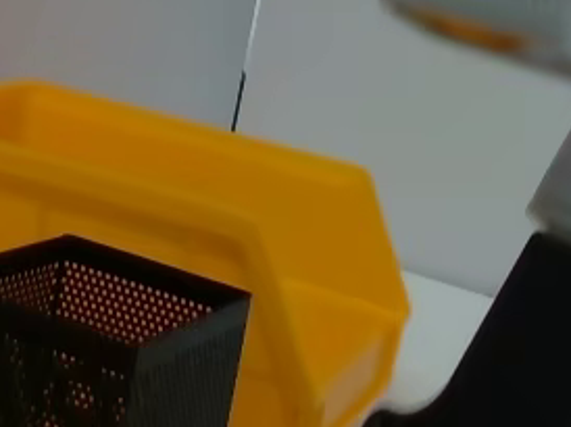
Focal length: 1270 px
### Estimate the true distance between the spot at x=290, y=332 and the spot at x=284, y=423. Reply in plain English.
Straight line: 0.038 meters.

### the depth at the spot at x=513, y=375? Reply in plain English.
About 0.363 meters from the camera.

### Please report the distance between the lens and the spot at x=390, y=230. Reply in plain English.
0.905 meters or so.

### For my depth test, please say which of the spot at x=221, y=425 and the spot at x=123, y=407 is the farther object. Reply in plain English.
Looks like the spot at x=221, y=425.

